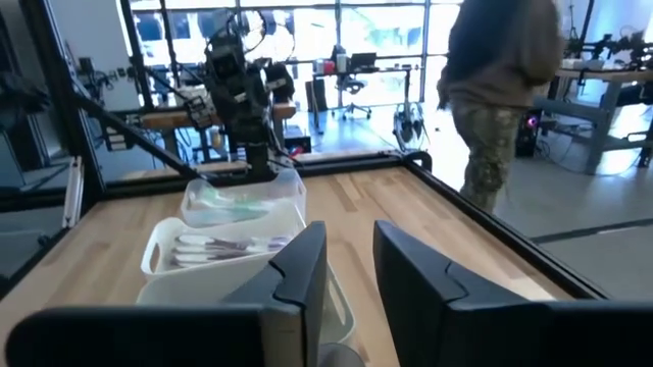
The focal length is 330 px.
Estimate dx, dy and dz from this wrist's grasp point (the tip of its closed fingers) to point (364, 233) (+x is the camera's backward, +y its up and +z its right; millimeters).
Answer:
(-457, -72, 57)

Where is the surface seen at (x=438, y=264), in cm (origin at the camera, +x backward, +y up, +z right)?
(-7.5, -1.9, 2.6)

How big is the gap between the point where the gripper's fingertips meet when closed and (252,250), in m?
0.341

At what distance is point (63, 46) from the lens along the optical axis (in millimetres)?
618

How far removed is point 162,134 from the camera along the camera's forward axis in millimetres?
1671

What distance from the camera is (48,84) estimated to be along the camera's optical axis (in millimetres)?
623

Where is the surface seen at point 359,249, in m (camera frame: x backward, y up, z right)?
(-0.525, -0.108, 0.055)

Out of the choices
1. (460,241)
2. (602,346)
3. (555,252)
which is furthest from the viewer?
(555,252)

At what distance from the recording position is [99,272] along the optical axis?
49.1 centimetres

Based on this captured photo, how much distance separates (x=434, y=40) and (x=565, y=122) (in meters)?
1.975

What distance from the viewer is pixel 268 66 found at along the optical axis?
0.579 meters

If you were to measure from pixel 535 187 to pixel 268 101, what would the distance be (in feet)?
9.025

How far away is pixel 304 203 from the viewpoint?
525 millimetres

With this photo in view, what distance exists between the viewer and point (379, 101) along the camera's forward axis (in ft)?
15.455

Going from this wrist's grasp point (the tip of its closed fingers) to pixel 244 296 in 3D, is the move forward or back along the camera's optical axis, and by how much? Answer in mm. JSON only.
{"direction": "back", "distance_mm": 48}

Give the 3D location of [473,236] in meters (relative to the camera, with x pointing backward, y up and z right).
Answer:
(-0.545, -0.091, 0.245)

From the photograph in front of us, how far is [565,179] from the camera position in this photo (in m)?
2.763

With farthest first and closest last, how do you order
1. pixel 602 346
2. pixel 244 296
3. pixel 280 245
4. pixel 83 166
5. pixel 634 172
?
pixel 634 172 > pixel 83 166 > pixel 280 245 > pixel 244 296 > pixel 602 346

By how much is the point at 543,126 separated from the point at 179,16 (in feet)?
11.780

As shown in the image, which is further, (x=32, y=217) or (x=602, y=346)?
(x=32, y=217)

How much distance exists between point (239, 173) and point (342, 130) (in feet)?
10.872

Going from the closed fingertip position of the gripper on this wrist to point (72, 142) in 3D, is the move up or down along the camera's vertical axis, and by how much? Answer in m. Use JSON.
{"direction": "up", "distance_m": 0.097}

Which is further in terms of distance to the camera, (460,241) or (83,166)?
(83,166)

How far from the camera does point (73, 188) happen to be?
661mm

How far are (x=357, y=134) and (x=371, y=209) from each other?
10.894 ft

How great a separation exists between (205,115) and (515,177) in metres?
2.944

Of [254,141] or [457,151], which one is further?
[457,151]
